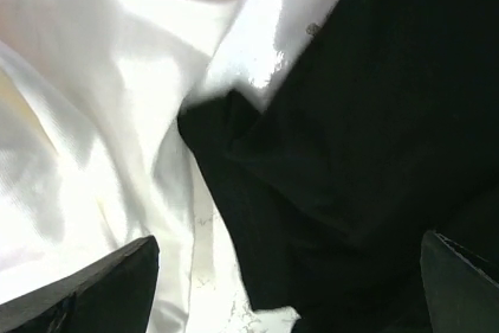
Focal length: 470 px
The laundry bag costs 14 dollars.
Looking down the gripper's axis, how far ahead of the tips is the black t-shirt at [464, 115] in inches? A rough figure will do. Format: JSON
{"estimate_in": 3}

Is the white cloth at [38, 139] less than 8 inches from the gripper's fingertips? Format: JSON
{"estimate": true}

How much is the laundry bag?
14 dollars

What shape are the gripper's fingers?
They look like dark, angled wedges with rounded tips.

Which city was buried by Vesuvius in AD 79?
Pompeii

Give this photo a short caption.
Black and white fabrics between gripper fingers

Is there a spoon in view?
No, there isn't.

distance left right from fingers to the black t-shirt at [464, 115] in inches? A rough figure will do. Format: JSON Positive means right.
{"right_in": 3}

